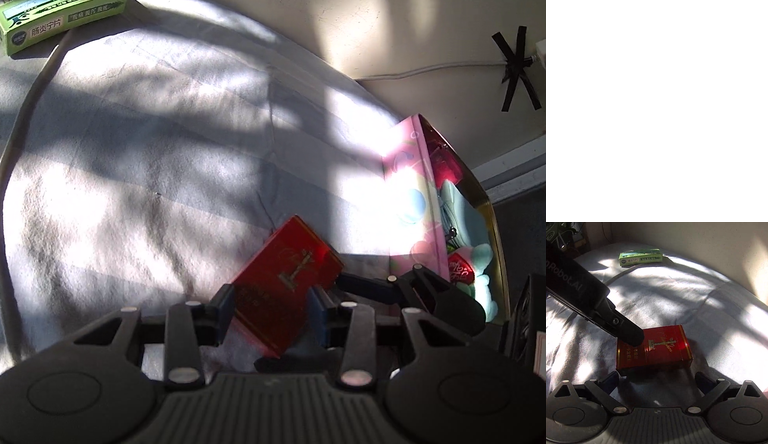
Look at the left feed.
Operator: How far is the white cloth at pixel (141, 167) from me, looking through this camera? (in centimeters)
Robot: Maybe 17.9 cm.
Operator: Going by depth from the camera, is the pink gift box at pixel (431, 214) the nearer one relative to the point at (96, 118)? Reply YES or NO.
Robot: NO
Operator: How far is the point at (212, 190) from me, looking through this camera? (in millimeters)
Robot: About 207 mm.
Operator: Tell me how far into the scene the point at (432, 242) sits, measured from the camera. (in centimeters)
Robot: 26.1 cm or so.
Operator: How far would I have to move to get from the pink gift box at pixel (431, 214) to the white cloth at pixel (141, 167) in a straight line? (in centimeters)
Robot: Looks like 27.2 cm.
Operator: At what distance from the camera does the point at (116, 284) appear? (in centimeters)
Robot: Depth: 14.8 cm.
